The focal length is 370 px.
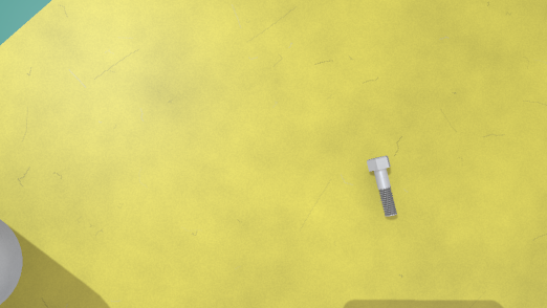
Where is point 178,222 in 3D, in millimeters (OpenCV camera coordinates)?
(-45, 33, 174)

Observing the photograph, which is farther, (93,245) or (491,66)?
(491,66)

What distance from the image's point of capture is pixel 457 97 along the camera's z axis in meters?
0.193

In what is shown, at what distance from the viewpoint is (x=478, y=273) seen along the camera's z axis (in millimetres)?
188

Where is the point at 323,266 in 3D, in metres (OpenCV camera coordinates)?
(0.024, 0.055, 0.180)

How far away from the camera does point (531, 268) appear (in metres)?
0.191

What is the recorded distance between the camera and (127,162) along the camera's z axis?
0.571ft

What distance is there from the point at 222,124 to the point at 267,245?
6.3 centimetres

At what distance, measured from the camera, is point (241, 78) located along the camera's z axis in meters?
0.183

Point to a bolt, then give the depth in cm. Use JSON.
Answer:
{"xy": [383, 182], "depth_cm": 17.9}

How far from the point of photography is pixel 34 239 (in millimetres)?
167

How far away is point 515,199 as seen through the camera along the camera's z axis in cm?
19.3

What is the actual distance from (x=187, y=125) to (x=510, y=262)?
174 millimetres

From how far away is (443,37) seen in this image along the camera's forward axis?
0.639 feet

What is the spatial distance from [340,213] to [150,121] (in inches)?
4.02

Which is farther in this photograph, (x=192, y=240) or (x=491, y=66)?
(x=491, y=66)

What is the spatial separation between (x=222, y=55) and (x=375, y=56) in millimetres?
76
